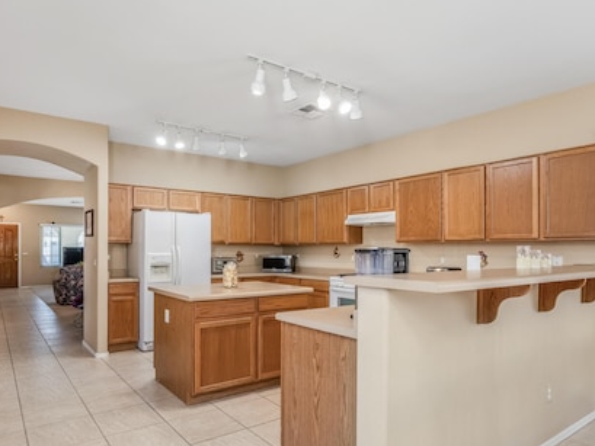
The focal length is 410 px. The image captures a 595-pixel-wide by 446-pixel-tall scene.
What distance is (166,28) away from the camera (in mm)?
2802

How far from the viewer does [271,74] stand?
3522 millimetres

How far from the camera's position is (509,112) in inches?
171

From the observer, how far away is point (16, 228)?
11853mm

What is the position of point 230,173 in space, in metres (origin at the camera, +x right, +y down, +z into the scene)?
(-1.08, -0.76, 6.51)

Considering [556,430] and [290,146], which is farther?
[290,146]

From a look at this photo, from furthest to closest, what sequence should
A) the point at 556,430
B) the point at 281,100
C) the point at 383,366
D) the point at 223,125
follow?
the point at 223,125 → the point at 281,100 → the point at 556,430 → the point at 383,366

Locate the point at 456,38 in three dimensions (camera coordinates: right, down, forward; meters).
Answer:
(1.08, -1.25, 3.03)

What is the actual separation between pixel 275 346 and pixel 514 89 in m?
3.17

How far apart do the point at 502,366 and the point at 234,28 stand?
266 centimetres

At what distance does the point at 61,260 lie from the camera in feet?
40.8

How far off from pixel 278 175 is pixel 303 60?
3952 mm

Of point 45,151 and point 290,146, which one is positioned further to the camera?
point 290,146

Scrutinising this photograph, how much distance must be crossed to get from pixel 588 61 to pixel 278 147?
3533mm

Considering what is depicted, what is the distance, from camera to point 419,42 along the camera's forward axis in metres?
3.08

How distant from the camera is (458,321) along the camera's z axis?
2.05 meters

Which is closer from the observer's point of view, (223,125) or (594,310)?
(594,310)

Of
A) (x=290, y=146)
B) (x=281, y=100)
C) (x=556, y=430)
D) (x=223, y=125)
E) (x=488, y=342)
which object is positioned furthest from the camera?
(x=290, y=146)

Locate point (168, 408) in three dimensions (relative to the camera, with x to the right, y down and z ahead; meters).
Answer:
(-1.06, 1.52, 3.16)

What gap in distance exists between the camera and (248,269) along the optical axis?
679 cm

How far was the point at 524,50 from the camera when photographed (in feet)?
10.5

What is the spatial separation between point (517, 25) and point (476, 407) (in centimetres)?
240

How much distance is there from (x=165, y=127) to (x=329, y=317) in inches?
136
